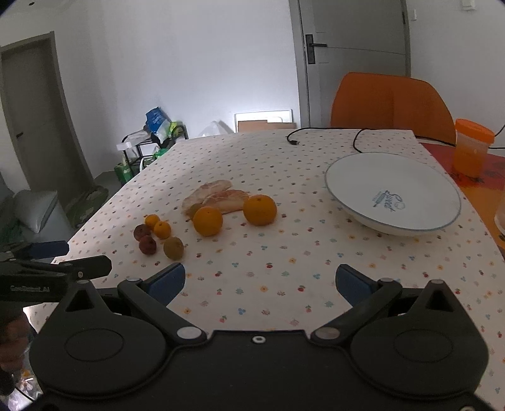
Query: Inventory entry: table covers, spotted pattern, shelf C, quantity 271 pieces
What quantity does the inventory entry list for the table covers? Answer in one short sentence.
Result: The entry lists 271 pieces.
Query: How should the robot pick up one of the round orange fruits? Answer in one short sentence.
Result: Close the gripper gently around its sides so that it doesn't get squashed or roll away.
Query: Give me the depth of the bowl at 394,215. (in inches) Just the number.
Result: 11.2
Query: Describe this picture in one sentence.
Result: A black two-fingered gripper faces a table with a spotted cover, where several pieces of fruit, some pinkish items and a wide white dish are laid out in a white-walled room.
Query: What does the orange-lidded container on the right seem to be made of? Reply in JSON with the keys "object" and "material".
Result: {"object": "orange-lidded container", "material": "plastic"}
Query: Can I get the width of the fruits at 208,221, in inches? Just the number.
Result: 1.6
